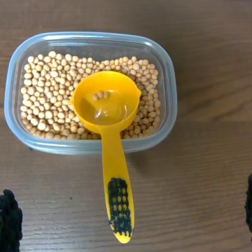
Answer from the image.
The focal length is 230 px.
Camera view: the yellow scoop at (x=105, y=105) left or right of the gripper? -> Left.
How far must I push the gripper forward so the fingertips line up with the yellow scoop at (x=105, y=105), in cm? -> 15.9 cm.
